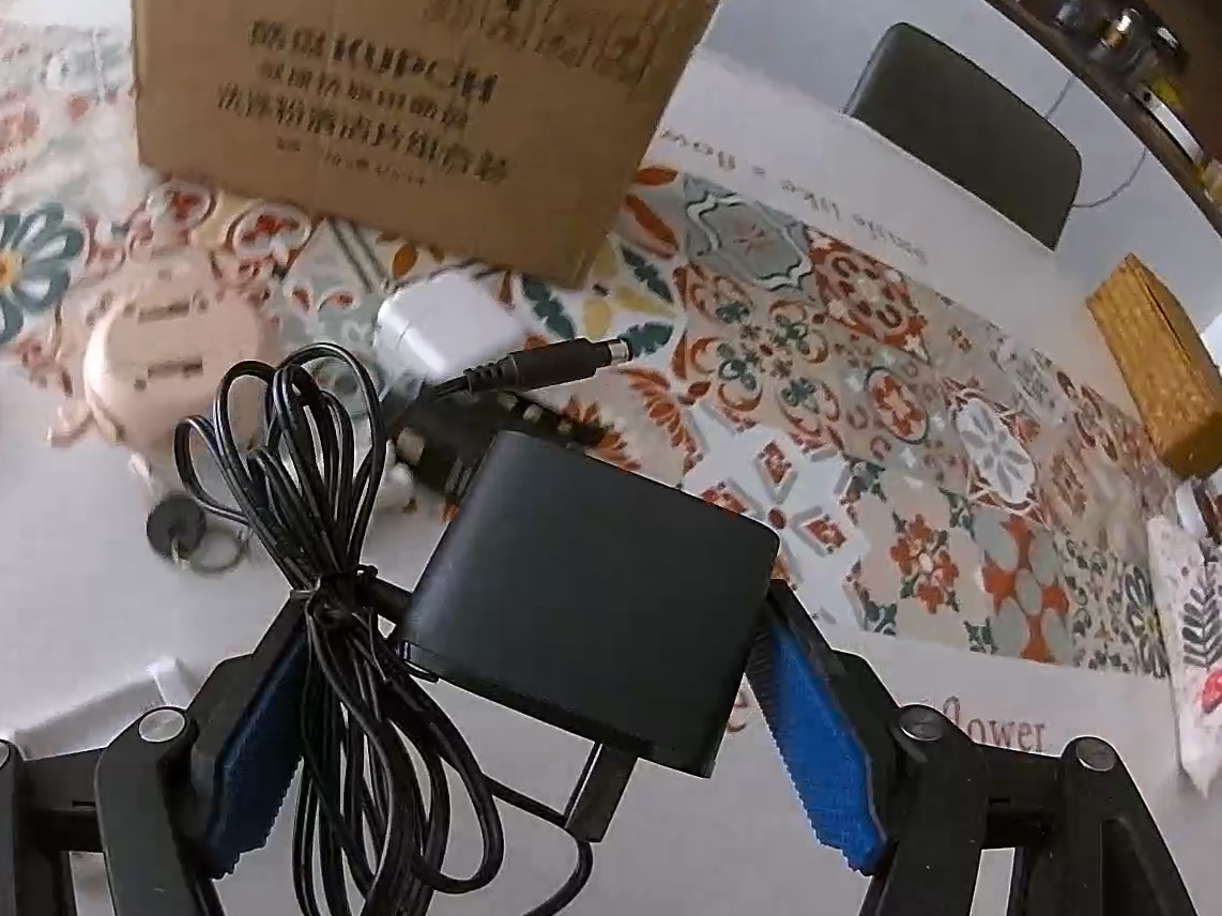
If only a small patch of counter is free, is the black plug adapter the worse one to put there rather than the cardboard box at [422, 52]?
no
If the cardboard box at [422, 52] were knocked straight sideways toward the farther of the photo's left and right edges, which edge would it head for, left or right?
right
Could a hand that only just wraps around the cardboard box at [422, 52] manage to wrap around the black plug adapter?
yes
